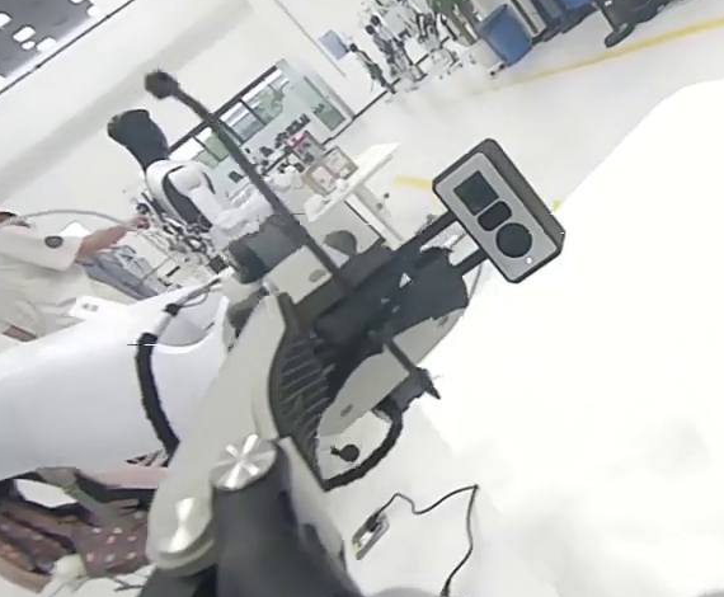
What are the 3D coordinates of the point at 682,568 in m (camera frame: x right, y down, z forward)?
(0.176, 0.155, 0.290)

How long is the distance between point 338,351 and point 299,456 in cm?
6.7

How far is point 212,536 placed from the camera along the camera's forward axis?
88 mm

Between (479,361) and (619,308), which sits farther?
(479,361)

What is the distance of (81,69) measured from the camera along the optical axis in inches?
265.28

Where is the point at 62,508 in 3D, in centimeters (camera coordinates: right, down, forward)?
(-75.1, 56.9, 204.2)

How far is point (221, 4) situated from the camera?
21.654ft

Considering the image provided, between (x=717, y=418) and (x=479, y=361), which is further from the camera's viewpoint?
(x=479, y=361)

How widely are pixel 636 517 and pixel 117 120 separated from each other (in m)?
3.020

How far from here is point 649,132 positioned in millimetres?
683

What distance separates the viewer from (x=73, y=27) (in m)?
6.820

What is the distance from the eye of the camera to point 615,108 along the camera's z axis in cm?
268.1

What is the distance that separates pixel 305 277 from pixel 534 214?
0.409 ft

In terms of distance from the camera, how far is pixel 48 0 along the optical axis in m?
6.749

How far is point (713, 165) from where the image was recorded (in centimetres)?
52.1

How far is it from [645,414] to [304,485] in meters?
0.365

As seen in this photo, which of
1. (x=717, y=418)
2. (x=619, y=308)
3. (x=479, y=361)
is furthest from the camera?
(x=479, y=361)

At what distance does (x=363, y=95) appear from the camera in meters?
6.480

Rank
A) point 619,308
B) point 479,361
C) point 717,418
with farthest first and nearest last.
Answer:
point 479,361 > point 619,308 > point 717,418

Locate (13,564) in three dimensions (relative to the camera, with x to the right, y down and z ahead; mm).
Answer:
(-845, 695, 2022)

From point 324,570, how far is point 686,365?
0.388 meters

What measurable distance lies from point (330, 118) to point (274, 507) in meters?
6.676
